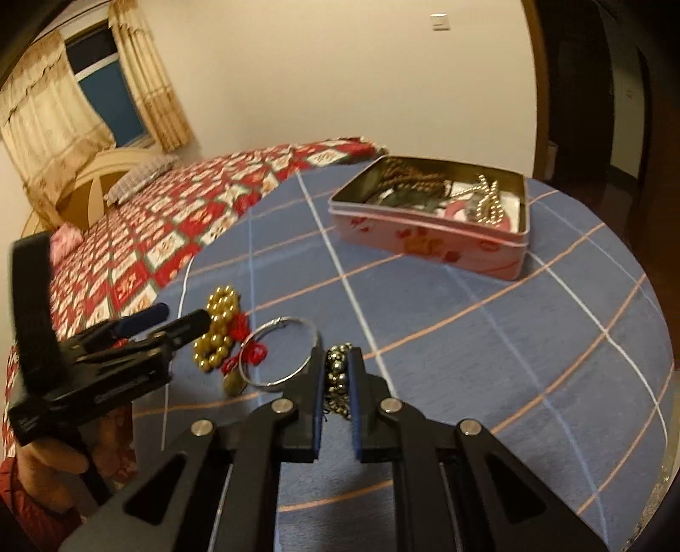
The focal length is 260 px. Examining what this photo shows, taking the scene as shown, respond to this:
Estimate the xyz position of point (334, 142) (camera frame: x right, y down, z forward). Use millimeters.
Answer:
(5, -403, 631)

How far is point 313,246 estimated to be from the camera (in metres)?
0.291

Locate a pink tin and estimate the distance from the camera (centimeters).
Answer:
(429, 229), 20.8 centimeters

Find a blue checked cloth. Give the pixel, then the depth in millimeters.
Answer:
(510, 340), 154 millimeters

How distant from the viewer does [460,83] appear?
0.846 meters

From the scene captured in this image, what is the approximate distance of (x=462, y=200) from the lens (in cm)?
27.7

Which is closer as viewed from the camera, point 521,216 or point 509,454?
point 509,454

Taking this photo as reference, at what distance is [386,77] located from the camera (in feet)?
3.379

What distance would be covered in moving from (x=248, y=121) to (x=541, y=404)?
2358 mm

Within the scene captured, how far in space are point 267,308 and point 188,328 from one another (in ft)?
0.306

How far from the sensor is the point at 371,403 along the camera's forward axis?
8.1 centimetres

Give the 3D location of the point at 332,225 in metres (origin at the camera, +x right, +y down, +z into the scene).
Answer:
(0.000, -0.079, 0.312)

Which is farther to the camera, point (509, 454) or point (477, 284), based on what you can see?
point (477, 284)

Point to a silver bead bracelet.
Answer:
(335,374)

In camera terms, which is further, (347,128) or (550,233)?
(347,128)

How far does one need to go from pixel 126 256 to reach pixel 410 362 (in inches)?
23.72

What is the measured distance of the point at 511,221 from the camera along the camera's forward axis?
0.765ft

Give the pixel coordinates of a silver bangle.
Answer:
(280,357)

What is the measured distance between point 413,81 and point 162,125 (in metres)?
1.851

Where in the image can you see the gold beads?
[216,323]

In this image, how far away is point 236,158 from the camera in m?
0.819

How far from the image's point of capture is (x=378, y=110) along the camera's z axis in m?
1.212
